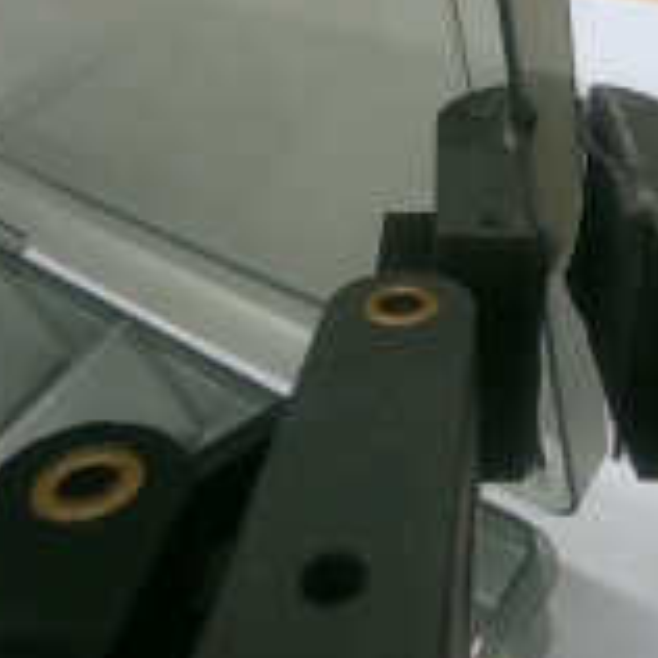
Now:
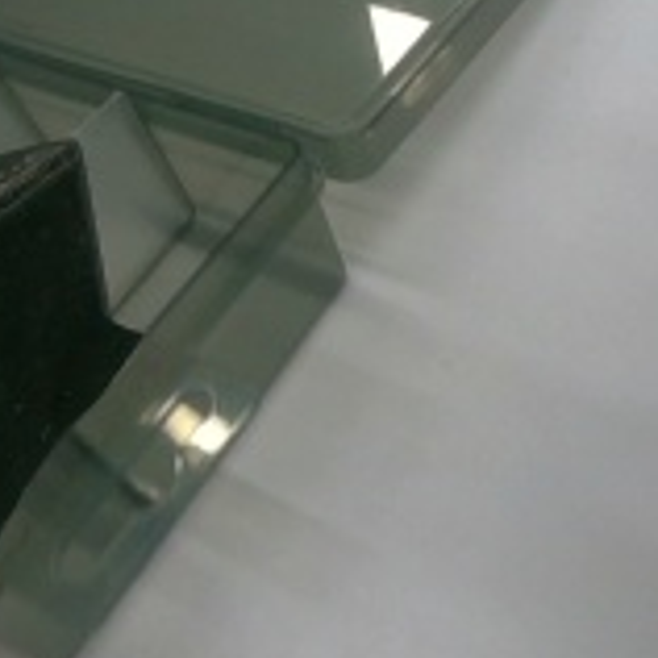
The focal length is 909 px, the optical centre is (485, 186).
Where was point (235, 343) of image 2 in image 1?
out of view
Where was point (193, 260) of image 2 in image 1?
hidden
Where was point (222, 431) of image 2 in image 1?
out of view
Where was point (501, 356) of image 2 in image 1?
out of view
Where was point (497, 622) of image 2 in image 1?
out of view
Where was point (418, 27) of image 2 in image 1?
hidden
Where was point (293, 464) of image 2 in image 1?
out of view
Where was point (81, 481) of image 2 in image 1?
out of view
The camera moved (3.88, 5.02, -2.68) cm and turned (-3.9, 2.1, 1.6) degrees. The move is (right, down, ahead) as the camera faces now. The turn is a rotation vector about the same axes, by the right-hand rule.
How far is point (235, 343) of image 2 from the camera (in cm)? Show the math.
In image 1: out of view, so can't triangulate
Depth by eye ~ 17.0 cm
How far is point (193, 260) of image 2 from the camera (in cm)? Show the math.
In image 1: hidden, so can't triangulate
Depth by eye ~ 20.9 cm
